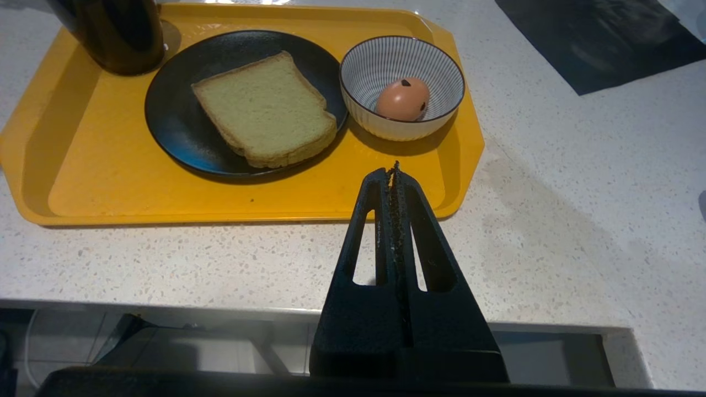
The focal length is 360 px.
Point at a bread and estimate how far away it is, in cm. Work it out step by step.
Pixel: (261, 101)
Endpoints: (222, 136), (314, 87)
Size in the image = sqrt((314 - 222)^2 + (136 - 87)^2) = 104 px
Real size: about 9.7 cm
Distance from the camera = focal length * real size / size in the image = 360 * 9.7 / 104 = 33.6 cm
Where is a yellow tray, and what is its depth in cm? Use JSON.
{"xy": [91, 174], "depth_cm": 32.5}
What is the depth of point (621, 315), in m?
0.30
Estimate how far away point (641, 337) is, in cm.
29.0
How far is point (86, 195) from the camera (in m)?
0.32
